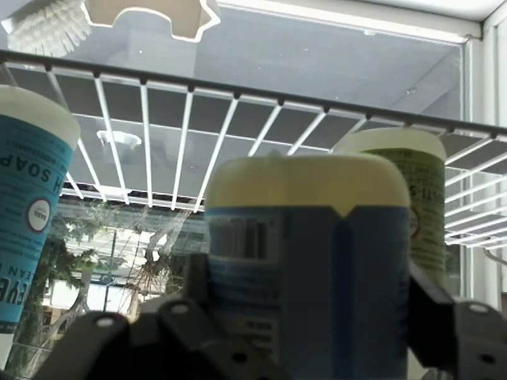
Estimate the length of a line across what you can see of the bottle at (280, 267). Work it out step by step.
Actual span ≈ 5.8 cm
Edge pixels: (208, 267), (407, 267)
Apparent span = 407 - 208 = 199 px
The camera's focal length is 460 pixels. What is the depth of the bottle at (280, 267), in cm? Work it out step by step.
Distance = focal length · actual span / apparent span = 460 · 5.8 / 199 = 13.4 cm
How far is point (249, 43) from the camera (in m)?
0.673
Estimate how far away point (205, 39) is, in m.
0.671
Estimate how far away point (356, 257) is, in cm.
12.5
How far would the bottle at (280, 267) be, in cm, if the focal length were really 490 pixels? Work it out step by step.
Distance = focal length · actual span / apparent span = 490 · 5.8 / 199 = 14.3 cm
